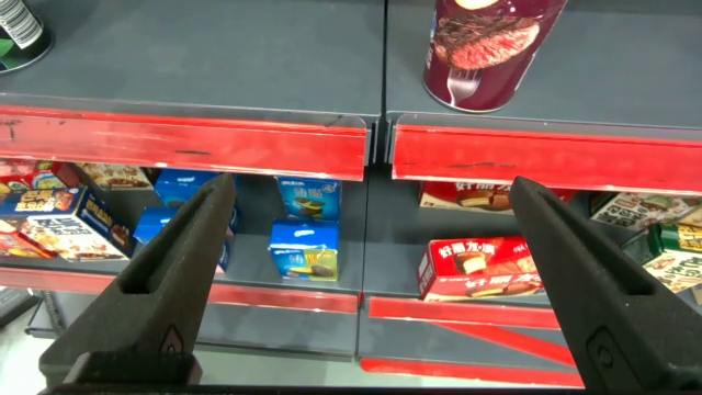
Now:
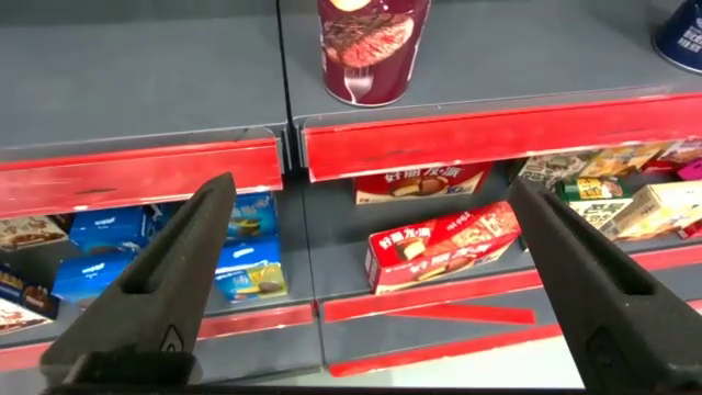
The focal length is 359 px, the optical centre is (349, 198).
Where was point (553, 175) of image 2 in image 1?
[647, 214]
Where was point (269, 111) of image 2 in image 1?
[364, 101]
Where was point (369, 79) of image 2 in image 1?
[474, 83]
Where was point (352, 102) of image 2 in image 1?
[450, 104]
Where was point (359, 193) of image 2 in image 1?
[424, 196]
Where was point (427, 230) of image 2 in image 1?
[491, 248]
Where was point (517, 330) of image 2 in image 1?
[565, 372]
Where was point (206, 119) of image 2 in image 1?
[302, 100]
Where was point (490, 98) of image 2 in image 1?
[605, 121]
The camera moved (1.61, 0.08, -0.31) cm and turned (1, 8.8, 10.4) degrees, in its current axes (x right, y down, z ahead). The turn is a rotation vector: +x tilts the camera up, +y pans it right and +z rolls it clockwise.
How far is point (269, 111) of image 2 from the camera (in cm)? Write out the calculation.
Same point in image 1: (364, 101)
Lens distortion: small
Corrected for the turn = (364, 101) rotated by (-1, -8.8, -10.4) degrees = (292, 111)
Shift in x = 292 − 269 = 23 px
Pixels from centre = 292 − 349 = -57 px
Depth = (focal length × move right − pixels from centre × move ahead) / shift = (359 × 1.61 − (-57) × (-0.31)) / 23 = (577.99 − 17.67) / 23 = 560.32 / 23 = 24.4 cm
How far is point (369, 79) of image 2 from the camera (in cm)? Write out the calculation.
Same point in image 1: (474, 83)
Lens distortion: small
Corrected for the turn = (474, 83) rotated by (-1, -8.8, -10.4) degrees = (394, 79)
Shift in x = 394 − 369 = 25 px
Pixels from centre = 394 − 349 = 45 px
Depth = (focal length × move right − pixels from centre × move ahead) / shift = (359 × 1.61 − 45 × (-0.31)) / 25 = (577.99 − (-13.95)) / 25 = 591.94 / 25 = 23.7 cm
